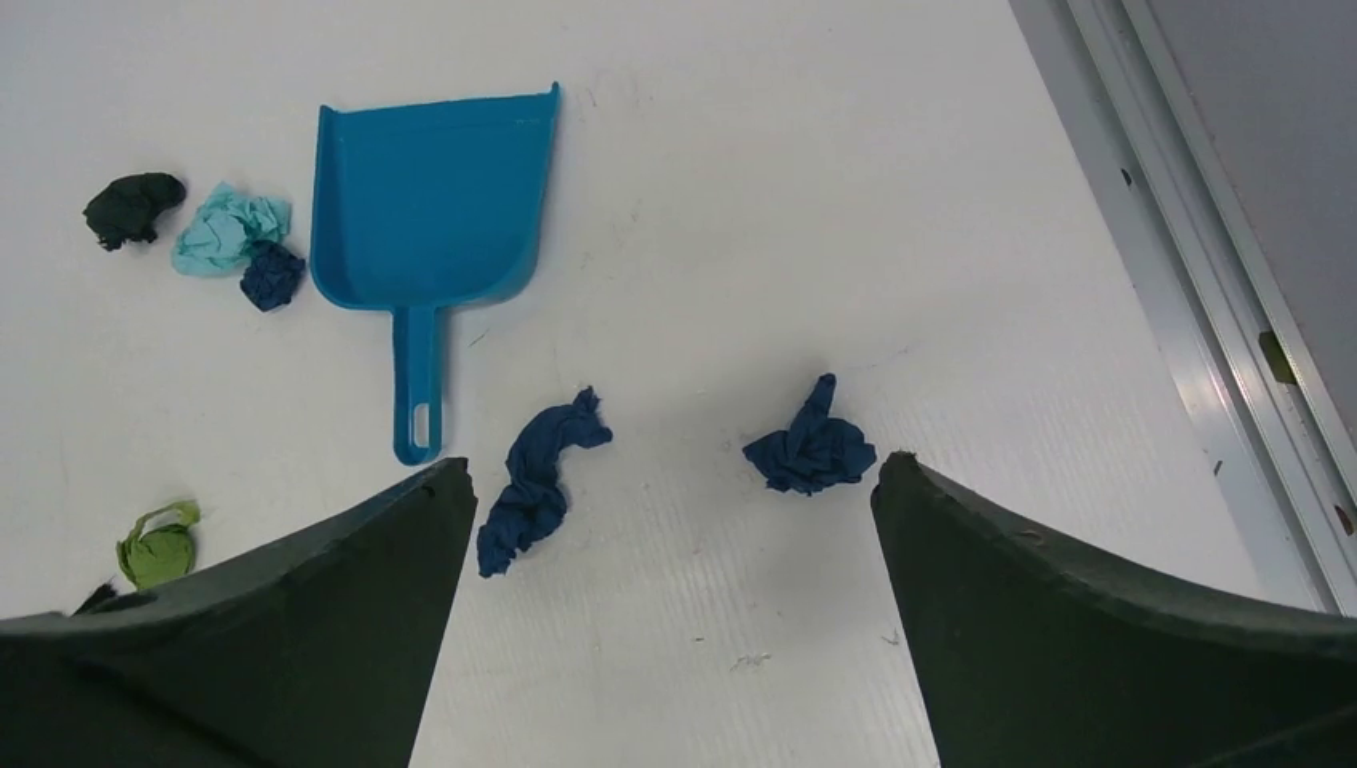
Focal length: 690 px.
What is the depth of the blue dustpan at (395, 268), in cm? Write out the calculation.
Physical size ≈ 11.0 cm
Opposite edges: (311, 263), (528, 278)
Size in the image = √((528 − 311)² + (278 − 263)²) = 218 px
Depth = focal length × physical size ÷ size in the image = 690 × 11.0 ÷ 218 = 34.8 cm
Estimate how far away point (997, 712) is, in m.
0.092
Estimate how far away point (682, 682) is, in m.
0.298
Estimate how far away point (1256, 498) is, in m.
0.268
